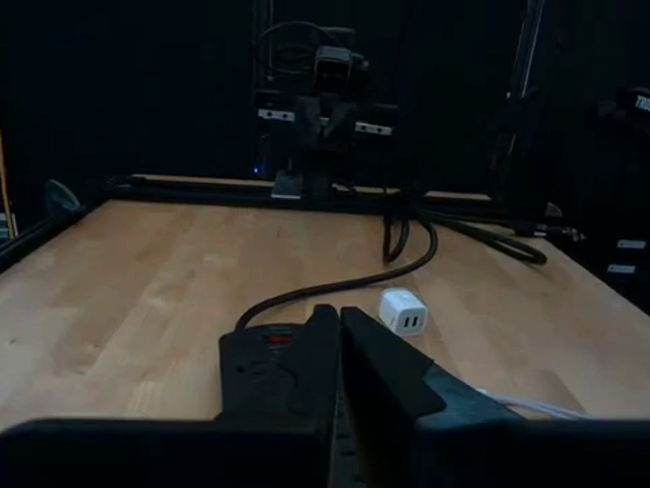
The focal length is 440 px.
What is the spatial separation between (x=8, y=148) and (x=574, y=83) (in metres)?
1.417

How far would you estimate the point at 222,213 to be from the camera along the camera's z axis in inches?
27.36

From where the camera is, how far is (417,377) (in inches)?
2.72

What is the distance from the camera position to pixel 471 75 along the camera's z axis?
1064mm

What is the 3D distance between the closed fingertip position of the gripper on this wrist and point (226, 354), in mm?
249

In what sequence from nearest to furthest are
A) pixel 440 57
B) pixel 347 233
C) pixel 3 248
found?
pixel 3 248
pixel 347 233
pixel 440 57

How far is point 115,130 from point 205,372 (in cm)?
105.4

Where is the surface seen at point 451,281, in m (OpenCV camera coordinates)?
(0.152, 0.045, 0.542)

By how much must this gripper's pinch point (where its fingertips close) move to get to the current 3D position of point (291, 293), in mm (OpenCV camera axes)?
(-39, 33, 362)

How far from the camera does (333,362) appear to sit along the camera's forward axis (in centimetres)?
7.4

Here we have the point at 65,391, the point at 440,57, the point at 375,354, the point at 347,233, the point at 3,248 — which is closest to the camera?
the point at 375,354

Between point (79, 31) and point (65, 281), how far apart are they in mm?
945

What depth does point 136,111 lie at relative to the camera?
1168mm

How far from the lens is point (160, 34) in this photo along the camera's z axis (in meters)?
1.107

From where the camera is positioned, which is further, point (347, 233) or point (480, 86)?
point (480, 86)

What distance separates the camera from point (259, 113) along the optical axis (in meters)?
0.564

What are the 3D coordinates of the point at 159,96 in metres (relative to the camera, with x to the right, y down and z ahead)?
(-0.448, -0.396, 1.154)

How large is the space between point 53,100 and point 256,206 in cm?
84.0

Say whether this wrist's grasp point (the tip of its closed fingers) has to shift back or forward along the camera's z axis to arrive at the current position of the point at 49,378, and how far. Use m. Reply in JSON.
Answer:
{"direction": "forward", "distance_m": 0.214}

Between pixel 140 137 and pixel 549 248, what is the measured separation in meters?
1.038

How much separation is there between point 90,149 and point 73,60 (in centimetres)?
23.7

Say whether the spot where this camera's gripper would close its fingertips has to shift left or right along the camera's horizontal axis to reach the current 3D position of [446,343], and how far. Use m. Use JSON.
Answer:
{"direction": "right", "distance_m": 0.111}

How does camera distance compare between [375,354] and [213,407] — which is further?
[213,407]

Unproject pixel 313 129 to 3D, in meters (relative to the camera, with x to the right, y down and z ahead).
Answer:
(-0.015, -0.138, 0.531)

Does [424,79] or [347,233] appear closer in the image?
[347,233]

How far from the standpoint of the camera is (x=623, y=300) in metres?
0.538

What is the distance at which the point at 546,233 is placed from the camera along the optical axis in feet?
2.402
